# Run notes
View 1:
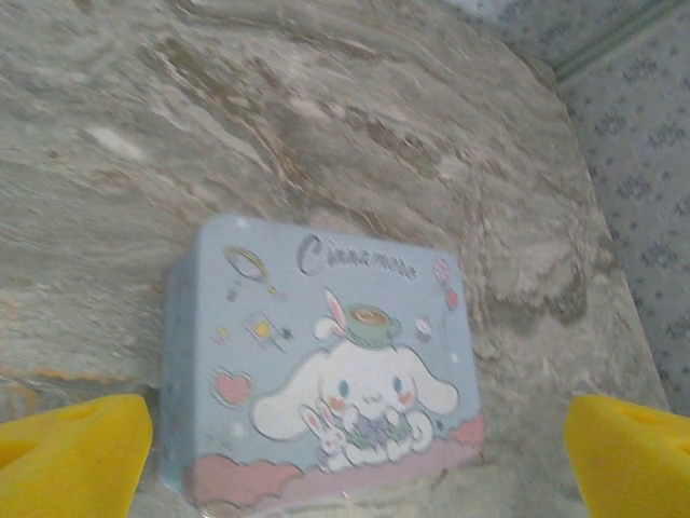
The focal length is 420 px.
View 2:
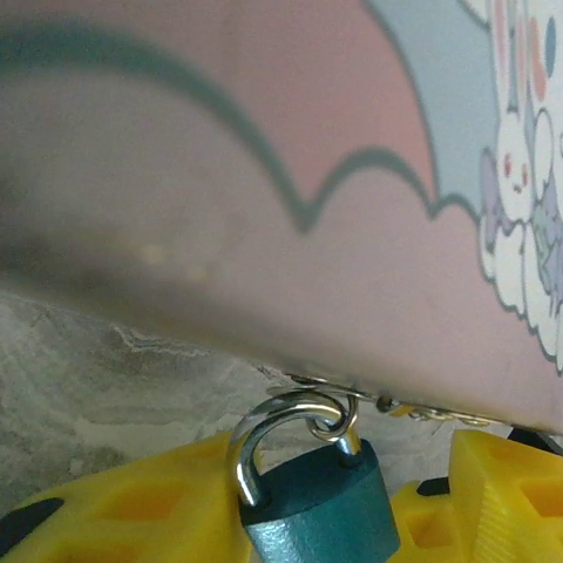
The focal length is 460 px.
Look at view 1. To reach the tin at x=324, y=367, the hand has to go left.
